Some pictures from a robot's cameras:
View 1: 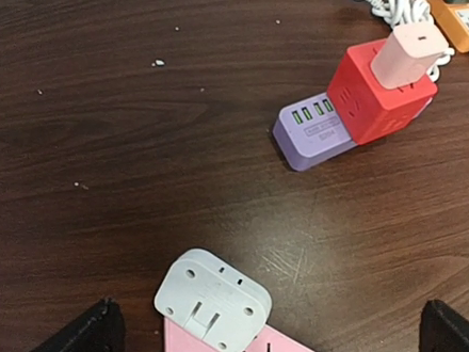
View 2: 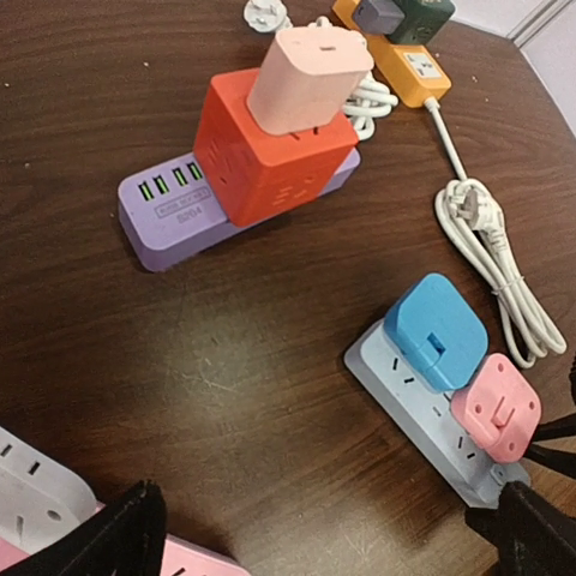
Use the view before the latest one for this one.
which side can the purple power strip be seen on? Right
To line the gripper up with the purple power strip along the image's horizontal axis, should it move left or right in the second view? Left
